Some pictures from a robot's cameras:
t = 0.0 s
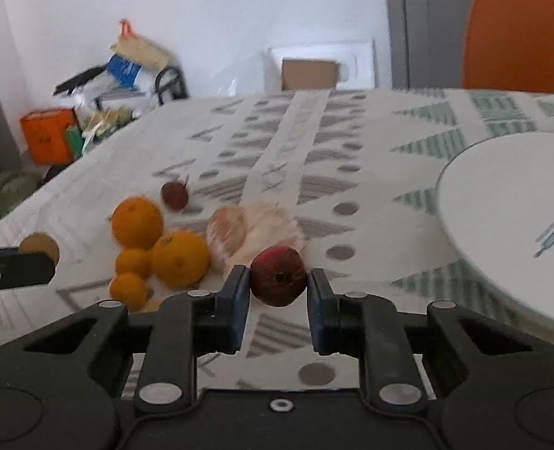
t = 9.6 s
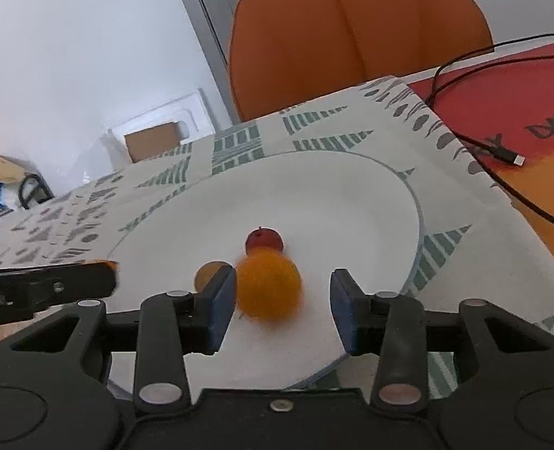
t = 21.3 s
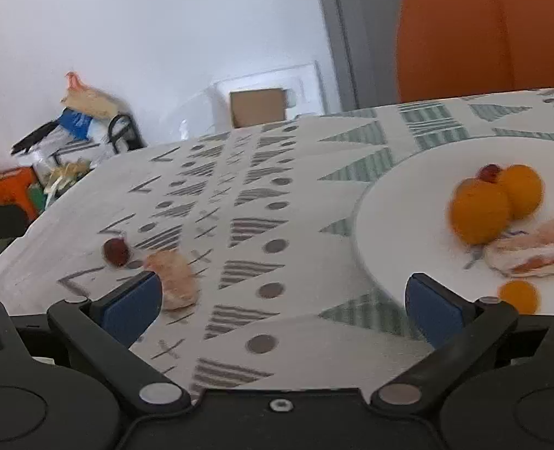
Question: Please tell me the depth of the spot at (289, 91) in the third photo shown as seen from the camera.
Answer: 169 centimeters

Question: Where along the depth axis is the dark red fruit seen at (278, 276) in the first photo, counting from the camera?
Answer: 13 centimeters

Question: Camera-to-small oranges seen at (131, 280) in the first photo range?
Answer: 25 centimeters

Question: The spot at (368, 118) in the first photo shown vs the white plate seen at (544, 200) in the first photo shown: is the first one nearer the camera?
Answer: No

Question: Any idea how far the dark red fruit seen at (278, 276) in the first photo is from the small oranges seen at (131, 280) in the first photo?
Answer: 16 centimeters

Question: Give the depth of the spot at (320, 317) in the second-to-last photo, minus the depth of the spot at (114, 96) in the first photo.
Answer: -165 centimeters

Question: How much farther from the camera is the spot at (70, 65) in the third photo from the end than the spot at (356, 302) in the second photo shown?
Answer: 194 centimeters

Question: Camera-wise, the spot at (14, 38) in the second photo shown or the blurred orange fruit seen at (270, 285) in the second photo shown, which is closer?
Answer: The blurred orange fruit seen at (270, 285) in the second photo shown

